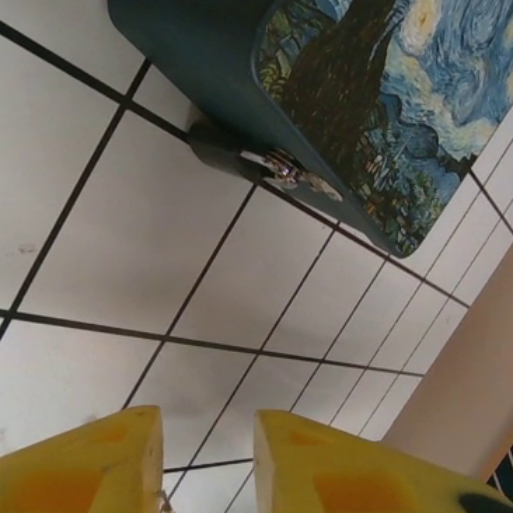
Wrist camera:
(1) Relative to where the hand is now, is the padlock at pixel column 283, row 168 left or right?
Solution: right
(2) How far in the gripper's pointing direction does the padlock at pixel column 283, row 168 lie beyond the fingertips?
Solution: roughly 142 millimeters
